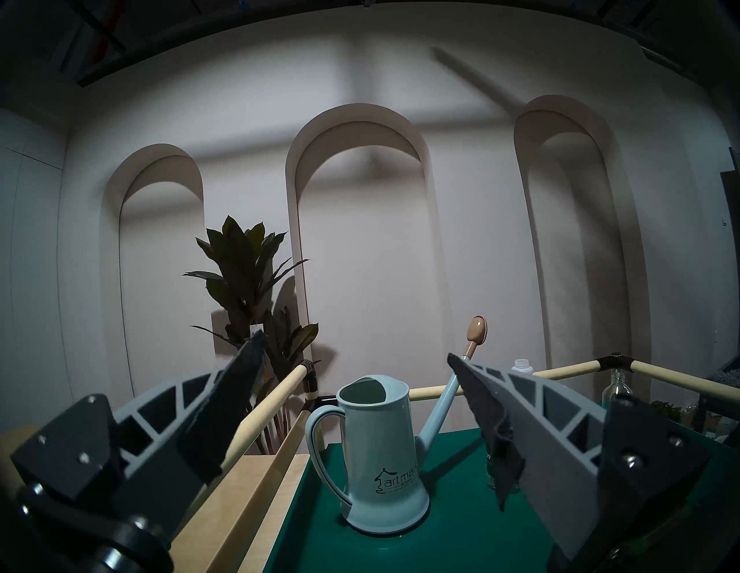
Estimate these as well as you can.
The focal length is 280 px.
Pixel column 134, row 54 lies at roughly 154.0 cm from the camera.
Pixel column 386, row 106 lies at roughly 152.7 cm from the camera.
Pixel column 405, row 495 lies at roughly 38.0 cm from the camera.
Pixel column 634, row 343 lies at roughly 157.9 cm from the camera.
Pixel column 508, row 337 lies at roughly 145.9 cm from the camera.
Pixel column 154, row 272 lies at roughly 171.0 cm from the camera.
